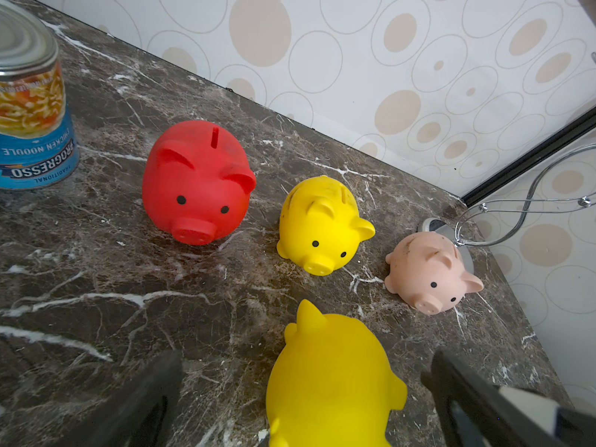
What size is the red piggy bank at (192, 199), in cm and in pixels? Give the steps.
True size ≈ 10.9 cm
Edges: (178, 239), (218, 126)
Apparent size = √((218 − 178)² + (239 − 126)²) = 120 px
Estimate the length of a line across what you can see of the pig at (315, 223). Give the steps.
True size ≈ 10.2 cm
Edges: (287, 196), (351, 258)
Apparent size = √((351 − 287)² + (258 − 196)²) = 89 px
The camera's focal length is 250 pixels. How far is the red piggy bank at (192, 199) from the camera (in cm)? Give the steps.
Distance from the camera = focal length × true size / apparent size = 250 × 10.9 / 120 = 22.7 cm
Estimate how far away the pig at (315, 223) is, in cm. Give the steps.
Distance from the camera = focal length × true size / apparent size = 250 × 10.2 / 89 = 28.7 cm
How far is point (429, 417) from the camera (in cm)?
32.1
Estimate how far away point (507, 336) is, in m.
0.512
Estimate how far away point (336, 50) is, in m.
0.469
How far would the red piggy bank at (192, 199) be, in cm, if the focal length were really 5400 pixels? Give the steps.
Distance from the camera = focal length × true size / apparent size = 5400 × 10.9 / 120 = 490.5 cm
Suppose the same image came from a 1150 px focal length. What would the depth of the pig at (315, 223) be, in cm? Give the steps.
Distance from the camera = focal length × true size / apparent size = 1150 × 10.2 / 89 = 131.8 cm
